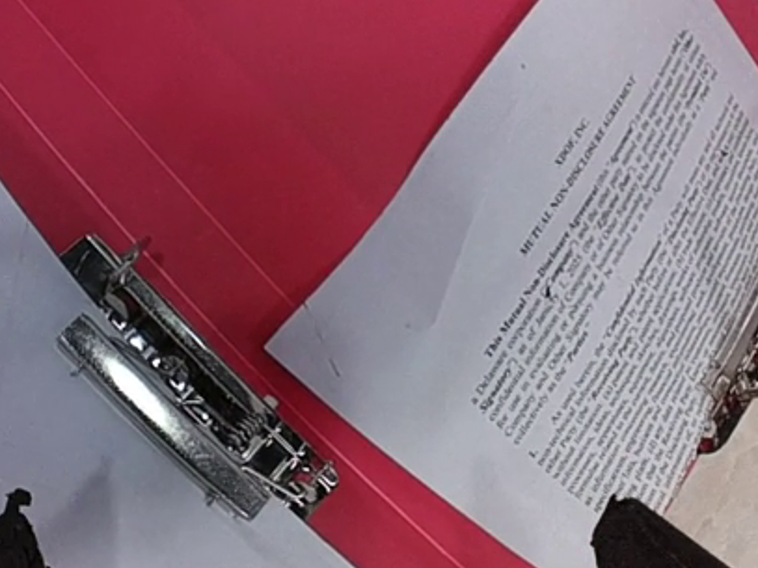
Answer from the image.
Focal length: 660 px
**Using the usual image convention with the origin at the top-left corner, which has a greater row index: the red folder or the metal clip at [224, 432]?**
The metal clip

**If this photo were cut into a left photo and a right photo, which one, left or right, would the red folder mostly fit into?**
Left

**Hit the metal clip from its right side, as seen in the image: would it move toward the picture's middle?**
No

